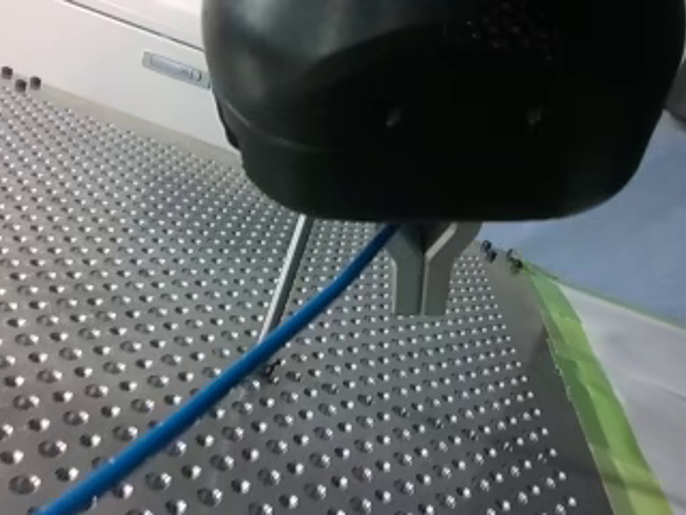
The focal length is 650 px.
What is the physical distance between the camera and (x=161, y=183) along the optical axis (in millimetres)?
543

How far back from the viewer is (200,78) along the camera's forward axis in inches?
44.11

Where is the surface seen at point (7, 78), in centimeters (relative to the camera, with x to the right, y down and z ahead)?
(-32.8, -17.5, 66.0)

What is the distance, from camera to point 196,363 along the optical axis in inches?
12.70

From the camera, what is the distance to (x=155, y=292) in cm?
37.4

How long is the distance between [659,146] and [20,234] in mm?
1017

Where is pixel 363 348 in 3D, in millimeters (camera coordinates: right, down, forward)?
(12, 56, 396)

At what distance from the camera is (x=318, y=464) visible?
0.944 ft

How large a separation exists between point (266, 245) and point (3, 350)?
0.233m

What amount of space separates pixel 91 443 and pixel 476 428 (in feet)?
0.657

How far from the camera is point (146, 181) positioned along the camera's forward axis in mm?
534

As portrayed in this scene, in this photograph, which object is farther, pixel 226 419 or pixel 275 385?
pixel 275 385

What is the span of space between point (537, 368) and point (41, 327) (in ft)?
1.050

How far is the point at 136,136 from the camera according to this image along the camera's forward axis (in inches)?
24.90

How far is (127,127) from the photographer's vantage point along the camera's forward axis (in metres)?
0.653

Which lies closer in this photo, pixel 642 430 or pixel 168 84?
pixel 642 430

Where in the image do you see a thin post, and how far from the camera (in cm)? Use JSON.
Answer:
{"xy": [284, 280], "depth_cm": 31.9}

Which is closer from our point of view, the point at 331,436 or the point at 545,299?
the point at 331,436
